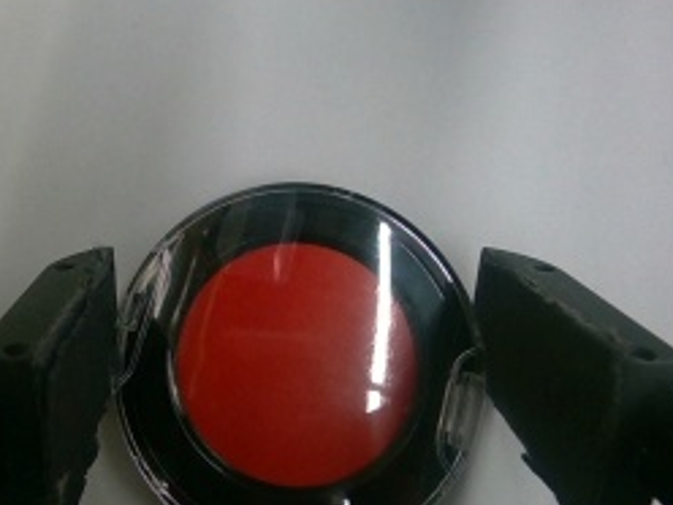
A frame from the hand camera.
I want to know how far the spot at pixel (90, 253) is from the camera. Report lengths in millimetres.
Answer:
Depth: 83 mm.
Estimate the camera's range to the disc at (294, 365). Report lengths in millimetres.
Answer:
Approximately 96 mm.
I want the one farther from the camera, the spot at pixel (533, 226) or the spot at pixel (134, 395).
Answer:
The spot at pixel (533, 226) is the more distant one.
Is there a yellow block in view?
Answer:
nope
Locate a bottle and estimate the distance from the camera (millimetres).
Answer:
I can't find the bottle in this picture.
